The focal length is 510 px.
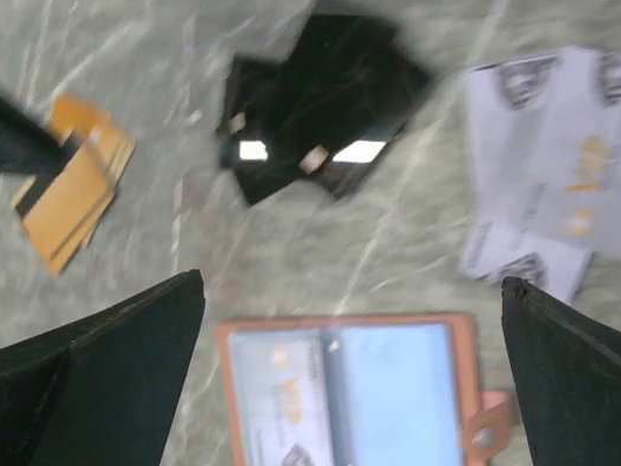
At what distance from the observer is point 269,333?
1.007 feet

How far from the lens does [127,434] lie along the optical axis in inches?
4.30

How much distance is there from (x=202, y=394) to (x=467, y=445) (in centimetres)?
18.6

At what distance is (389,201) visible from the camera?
27.5 centimetres

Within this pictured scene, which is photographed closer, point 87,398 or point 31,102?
point 87,398

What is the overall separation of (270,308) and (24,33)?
0.906ft

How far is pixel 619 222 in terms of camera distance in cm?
21.4

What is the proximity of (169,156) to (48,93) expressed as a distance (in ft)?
0.39

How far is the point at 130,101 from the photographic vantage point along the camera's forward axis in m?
0.35

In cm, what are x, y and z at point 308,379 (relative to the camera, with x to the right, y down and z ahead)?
(-0.1, 8.5, 29.8)

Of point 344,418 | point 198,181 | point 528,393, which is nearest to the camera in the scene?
point 528,393

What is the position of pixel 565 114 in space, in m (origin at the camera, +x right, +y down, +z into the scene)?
(0.117, -0.055, 0.221)

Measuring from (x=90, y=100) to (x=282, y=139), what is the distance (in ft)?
0.52

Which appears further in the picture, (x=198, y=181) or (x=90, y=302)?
(x=90, y=302)

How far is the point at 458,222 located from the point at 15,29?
0.35m

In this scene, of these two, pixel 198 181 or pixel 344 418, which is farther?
pixel 198 181

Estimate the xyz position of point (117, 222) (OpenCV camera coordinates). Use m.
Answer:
(-0.131, -0.008, 0.367)

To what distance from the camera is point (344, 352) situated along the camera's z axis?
289 millimetres

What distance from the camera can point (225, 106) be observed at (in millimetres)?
314

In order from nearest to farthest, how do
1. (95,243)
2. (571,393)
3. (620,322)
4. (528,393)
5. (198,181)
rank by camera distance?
(571,393)
(528,393)
(620,322)
(198,181)
(95,243)

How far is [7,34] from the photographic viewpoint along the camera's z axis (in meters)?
0.40

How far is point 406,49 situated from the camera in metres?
0.26

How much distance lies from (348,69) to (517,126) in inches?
3.69
